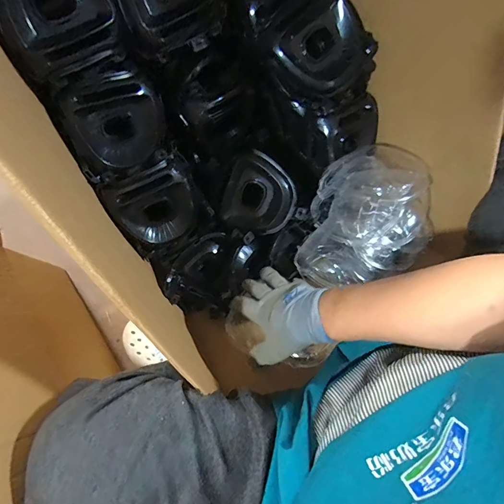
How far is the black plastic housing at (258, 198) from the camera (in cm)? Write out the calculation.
Opposite edges: (267, 156), (240, 229)
Physical size: about 12.3 cm
Size in pixels = sqrt((267 - 240)^2 + (229 - 156)^2) = 78 px
Focal length: about 370 px
Distance = focal length * physical size / size in pixels = 370 * 12.3 / 78 = 58.3 cm
